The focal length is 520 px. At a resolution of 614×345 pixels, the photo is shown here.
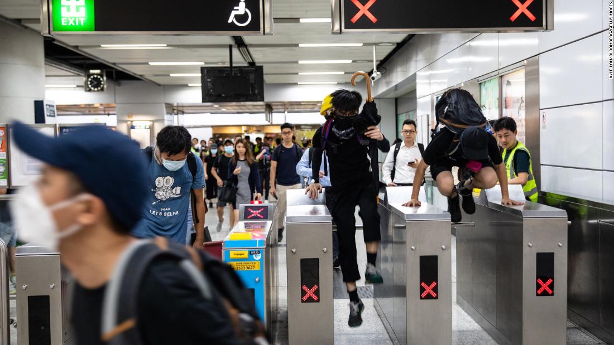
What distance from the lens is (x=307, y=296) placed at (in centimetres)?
383

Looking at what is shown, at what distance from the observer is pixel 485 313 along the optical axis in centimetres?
455

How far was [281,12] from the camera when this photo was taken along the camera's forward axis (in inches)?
358

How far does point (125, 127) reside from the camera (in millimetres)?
19328

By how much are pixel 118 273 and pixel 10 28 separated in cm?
1035

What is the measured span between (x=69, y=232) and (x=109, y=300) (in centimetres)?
19

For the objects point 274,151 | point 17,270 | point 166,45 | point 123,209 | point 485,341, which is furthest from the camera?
point 166,45

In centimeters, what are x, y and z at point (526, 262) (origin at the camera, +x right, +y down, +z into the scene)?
(157, 65, 374)

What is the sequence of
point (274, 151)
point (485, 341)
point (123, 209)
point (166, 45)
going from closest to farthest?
1. point (123, 209)
2. point (485, 341)
3. point (274, 151)
4. point (166, 45)

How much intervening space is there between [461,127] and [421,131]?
7930mm

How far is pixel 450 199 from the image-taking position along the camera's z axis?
4.34 m

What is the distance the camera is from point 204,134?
101ft

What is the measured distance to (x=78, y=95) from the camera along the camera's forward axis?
20016 millimetres

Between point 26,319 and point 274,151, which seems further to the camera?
point 274,151

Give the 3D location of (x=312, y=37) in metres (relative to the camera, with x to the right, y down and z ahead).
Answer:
(0.11, -2.91, 11.26)

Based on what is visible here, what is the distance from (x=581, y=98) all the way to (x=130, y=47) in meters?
9.77

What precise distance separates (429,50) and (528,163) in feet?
20.8

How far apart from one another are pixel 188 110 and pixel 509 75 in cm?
2143

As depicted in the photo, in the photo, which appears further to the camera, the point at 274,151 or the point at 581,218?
the point at 274,151

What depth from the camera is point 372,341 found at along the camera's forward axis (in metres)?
4.27

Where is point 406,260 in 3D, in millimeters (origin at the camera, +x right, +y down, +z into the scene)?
(705, 620, 3707)

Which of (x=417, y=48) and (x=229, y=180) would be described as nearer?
(x=229, y=180)

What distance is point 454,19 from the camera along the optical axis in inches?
155
